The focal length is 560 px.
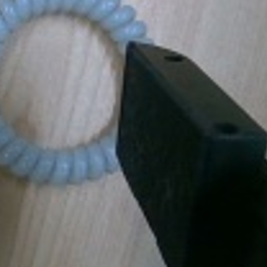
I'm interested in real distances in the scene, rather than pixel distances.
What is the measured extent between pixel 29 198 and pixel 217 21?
70 millimetres

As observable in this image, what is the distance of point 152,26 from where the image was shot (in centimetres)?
15.5

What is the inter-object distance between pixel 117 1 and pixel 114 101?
0.026 meters

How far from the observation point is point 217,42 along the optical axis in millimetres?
161

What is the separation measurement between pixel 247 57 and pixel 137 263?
0.209 feet

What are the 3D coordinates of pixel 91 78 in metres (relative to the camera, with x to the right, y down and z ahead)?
(-0.012, -0.015, 0.150)

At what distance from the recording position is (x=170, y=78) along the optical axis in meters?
0.096

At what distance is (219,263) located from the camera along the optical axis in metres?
0.088

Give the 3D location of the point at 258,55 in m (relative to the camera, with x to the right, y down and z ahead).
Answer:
(0.033, -0.022, 0.165)

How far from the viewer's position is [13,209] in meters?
0.144

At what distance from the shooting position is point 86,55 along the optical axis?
149 mm

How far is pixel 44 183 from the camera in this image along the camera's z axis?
14.6 centimetres

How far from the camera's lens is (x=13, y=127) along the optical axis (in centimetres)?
14.3
